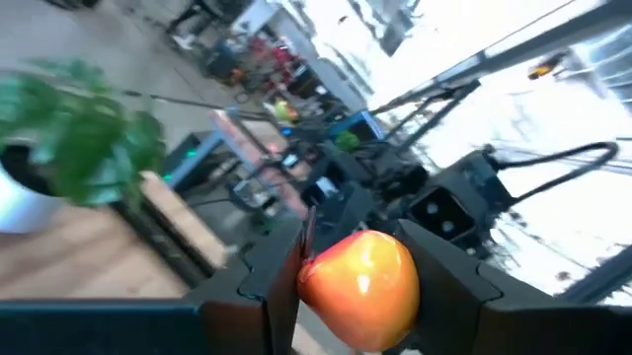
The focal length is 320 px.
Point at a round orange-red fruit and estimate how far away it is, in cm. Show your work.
Pixel: (360, 286)
Opposite edges: (327, 325), (407, 250)
Apparent size = √((407 − 327)² + (325 − 250)²) = 110 px
Real size ≈ 2.9 cm
Depth = focal length × real size / apparent size = 320 × 2.9 / 110 = 8.4 cm
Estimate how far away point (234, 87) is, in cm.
560.1
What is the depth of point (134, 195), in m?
0.388
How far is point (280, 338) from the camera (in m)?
0.072
